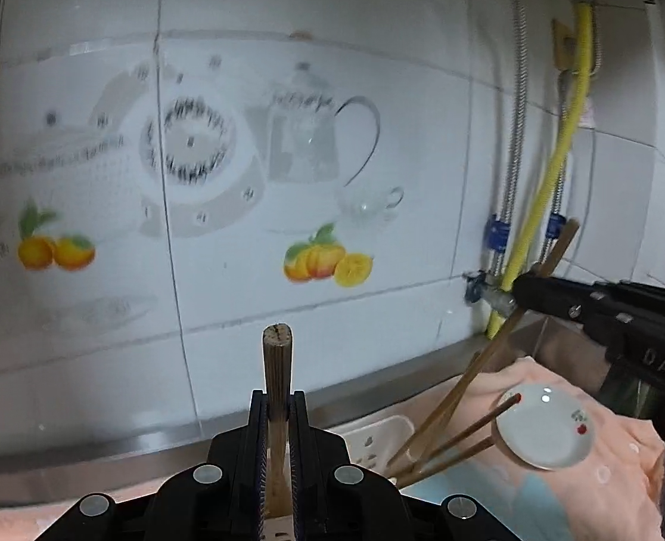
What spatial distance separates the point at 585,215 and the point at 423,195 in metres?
0.40

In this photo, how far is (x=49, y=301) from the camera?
0.23m

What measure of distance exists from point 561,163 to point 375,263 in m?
0.29

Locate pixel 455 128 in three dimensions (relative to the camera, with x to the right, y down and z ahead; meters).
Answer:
(0.143, -0.162, 0.381)

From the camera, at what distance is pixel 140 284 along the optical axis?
0.27 m

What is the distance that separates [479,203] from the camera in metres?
0.44

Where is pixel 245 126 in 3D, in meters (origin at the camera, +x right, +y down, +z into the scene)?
(-0.065, -0.116, 0.271)

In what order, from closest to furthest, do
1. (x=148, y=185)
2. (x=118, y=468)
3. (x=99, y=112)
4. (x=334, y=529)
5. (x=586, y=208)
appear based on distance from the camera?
(x=334, y=529) < (x=99, y=112) < (x=148, y=185) < (x=118, y=468) < (x=586, y=208)

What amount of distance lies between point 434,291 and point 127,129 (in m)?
0.38

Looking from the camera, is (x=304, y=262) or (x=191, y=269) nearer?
(x=191, y=269)

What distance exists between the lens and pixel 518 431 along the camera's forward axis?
0.49 metres

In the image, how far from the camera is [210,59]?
0.24m

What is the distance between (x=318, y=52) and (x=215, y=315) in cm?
25.2

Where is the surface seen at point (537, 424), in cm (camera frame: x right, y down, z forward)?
(34.8, 23.7, 49.9)

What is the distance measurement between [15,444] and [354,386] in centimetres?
40.0

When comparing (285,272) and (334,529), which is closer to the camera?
(334,529)

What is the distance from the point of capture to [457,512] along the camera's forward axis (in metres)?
0.06

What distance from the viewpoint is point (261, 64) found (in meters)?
0.26

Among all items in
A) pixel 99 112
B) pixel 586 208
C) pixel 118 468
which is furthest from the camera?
pixel 586 208

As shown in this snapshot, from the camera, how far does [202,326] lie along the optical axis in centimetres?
31.4

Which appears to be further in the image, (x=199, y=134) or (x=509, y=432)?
(x=509, y=432)

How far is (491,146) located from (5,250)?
523mm

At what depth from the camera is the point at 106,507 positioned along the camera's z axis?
5.4 centimetres
